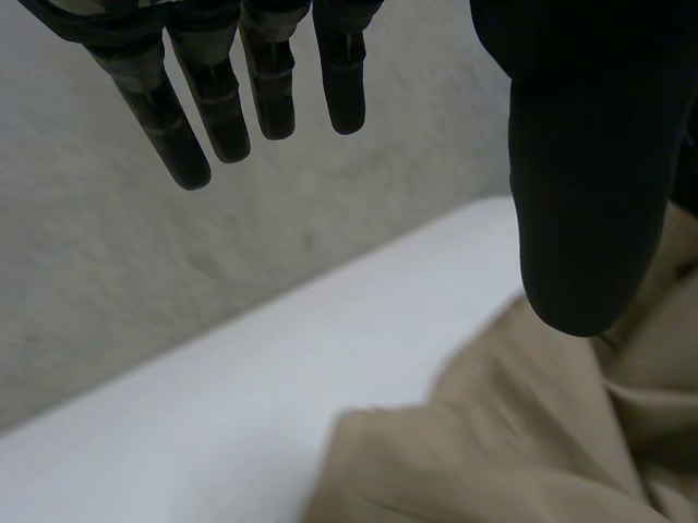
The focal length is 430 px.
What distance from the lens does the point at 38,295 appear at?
0.552 m

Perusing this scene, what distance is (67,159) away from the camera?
554 mm

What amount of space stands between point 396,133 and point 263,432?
1.996 ft

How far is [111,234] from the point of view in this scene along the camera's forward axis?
1.937 feet

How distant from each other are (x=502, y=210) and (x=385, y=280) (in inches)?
13.26

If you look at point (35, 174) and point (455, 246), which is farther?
point (455, 246)

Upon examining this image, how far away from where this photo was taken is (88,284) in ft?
1.908

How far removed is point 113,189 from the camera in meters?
0.586

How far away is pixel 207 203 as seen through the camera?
2.153ft

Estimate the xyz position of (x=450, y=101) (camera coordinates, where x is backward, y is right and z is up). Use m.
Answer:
(-0.906, 0.214, 0.347)

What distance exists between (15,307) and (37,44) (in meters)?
0.331

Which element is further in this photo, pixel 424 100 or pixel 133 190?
pixel 424 100

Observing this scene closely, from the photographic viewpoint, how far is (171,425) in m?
0.490

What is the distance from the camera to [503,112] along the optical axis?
3.280 feet

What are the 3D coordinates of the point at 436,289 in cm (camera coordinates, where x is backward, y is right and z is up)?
(-67.0, 13.6, -3.8)

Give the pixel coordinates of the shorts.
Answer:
(513, 435)

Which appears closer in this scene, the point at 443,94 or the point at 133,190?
the point at 133,190

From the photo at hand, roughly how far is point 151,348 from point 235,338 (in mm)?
125
